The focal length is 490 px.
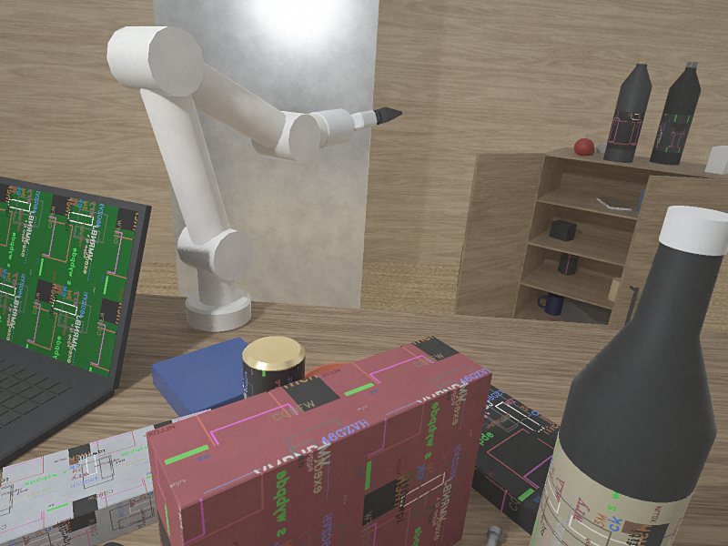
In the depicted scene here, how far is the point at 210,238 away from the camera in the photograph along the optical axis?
65.9 centimetres

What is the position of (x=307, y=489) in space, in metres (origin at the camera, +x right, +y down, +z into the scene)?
(-0.032, 0.120, 0.270)

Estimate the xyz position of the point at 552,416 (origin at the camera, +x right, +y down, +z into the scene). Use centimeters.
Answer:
(22.1, 16.8, 56.9)

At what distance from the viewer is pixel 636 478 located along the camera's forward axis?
0.855 ft

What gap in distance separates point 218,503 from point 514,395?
17.73 inches

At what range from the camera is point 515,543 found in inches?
16.03

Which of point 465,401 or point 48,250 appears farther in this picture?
point 48,250

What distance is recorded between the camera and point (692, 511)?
0.450 m

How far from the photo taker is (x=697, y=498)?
1.529 ft

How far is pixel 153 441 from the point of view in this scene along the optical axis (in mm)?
262

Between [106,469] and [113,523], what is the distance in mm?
45

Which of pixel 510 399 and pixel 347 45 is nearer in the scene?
pixel 510 399

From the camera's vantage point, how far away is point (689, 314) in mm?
246

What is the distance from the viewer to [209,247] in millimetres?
655

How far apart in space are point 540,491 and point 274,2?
147.1 cm

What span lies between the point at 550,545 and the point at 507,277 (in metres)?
1.570
